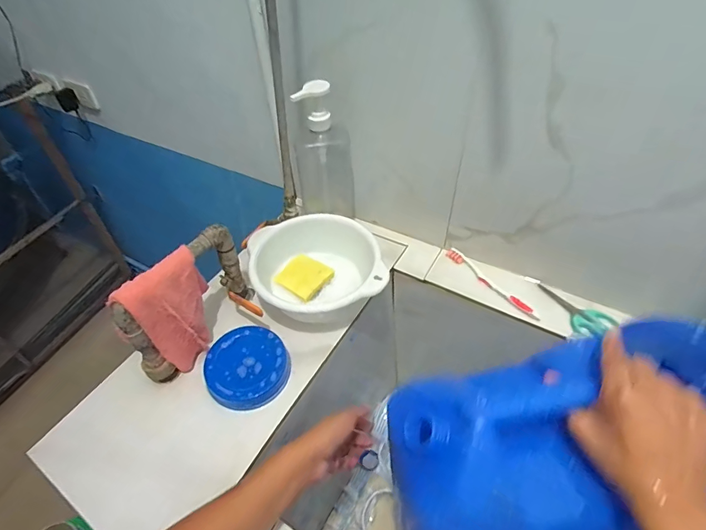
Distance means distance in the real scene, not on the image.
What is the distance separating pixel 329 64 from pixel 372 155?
15.9 cm

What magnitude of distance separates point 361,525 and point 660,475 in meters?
0.63

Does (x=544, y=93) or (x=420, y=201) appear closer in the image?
(x=544, y=93)

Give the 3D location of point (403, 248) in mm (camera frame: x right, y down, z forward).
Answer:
(90, -31, 745)

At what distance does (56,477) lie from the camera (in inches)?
20.29

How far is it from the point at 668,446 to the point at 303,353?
412 millimetres

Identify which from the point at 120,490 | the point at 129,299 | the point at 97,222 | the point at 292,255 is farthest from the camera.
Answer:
the point at 97,222

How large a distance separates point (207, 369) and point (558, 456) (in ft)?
1.41

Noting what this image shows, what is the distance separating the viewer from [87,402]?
555mm

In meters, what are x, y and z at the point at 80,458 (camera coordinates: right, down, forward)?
(-0.382, 0.271, 0.527)

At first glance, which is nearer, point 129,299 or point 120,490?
point 129,299

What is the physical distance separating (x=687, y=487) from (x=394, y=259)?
477mm

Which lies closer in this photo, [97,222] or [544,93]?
[544,93]

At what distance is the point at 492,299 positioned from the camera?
65.8cm

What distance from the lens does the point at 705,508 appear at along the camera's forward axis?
30.6 centimetres

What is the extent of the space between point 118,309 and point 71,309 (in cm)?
158.5

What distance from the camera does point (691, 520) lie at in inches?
11.99

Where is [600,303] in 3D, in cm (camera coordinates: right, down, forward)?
(36.4, 5.7, 63.0)

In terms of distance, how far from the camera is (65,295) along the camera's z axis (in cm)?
169.0

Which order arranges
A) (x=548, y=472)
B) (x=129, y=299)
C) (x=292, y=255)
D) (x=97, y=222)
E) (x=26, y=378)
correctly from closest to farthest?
(x=548, y=472)
(x=129, y=299)
(x=292, y=255)
(x=26, y=378)
(x=97, y=222)

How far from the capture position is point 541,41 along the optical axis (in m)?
0.47

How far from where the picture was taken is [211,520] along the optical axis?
1.227 feet

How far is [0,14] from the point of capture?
1165mm
